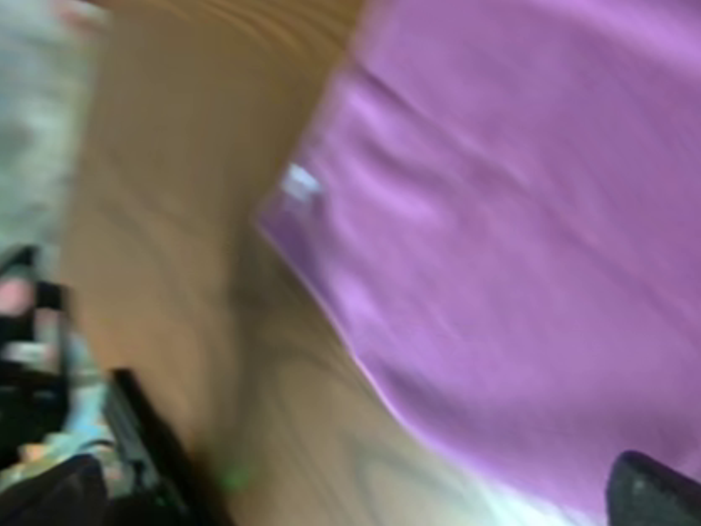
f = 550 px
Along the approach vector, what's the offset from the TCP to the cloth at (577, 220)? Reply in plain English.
Looking down the gripper's axis, the fingertips are behind the cloth at (577, 220) by 17.0 centimetres.
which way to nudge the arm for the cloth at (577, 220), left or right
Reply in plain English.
Aligning the TCP with the cloth at (577, 220) requires a shift to the right.
